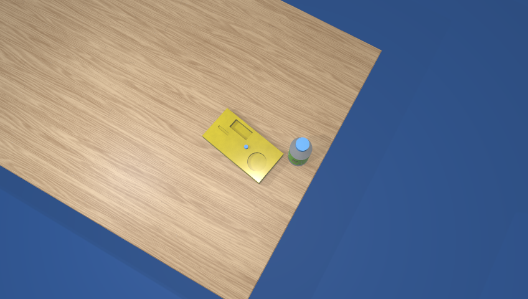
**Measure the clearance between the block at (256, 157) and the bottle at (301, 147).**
~11 mm.

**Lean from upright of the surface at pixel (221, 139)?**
~90°.

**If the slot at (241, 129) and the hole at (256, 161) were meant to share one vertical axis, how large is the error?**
~90 mm.

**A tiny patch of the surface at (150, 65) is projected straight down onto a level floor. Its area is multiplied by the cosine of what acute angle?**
~0°.

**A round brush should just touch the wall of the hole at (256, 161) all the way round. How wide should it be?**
~47 mm.

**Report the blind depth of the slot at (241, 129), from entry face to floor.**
~14 mm.

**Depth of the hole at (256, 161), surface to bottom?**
~9 mm.

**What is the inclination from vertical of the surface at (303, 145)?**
~90°.

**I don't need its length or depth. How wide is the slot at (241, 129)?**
~26 mm.

